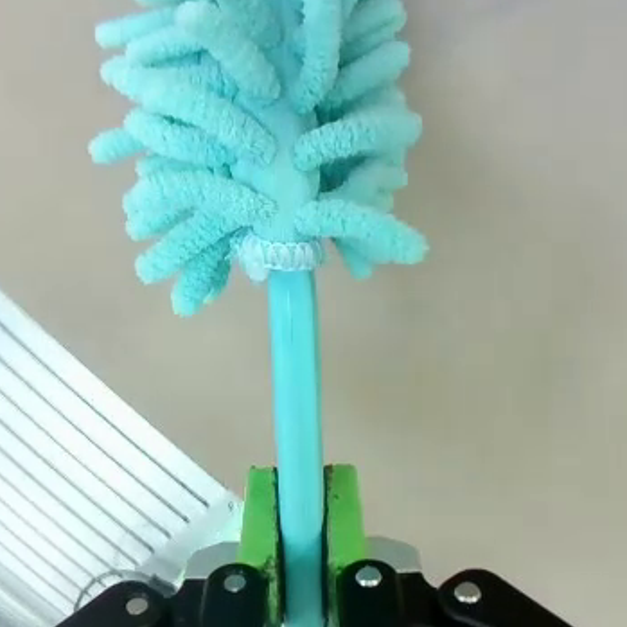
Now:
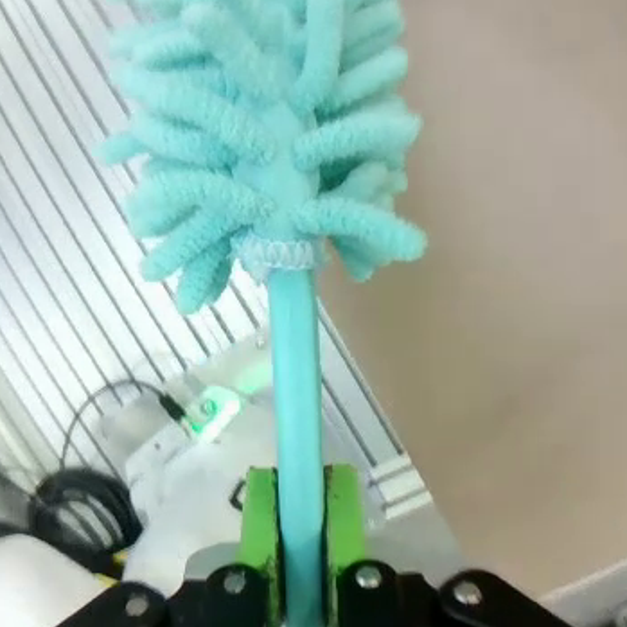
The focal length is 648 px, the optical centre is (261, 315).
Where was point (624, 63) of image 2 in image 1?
[557, 164]
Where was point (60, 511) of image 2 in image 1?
out of view
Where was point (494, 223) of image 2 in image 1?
[433, 403]
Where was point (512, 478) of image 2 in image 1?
hidden
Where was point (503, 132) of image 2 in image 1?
[418, 298]
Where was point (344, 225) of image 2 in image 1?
moved
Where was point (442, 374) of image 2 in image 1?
[415, 556]
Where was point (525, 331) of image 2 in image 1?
[497, 498]
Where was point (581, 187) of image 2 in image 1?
[530, 335]
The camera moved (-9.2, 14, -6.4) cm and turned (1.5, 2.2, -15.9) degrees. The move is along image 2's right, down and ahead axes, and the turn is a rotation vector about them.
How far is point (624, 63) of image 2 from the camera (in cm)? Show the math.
Same point in image 1: (557, 164)
Lens distortion: too large to triangulate
Depth by eye ≈ 35.7 cm
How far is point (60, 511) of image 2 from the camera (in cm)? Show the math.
Same point in image 1: out of view, so can't triangulate
Depth by eye ≈ 72.7 cm
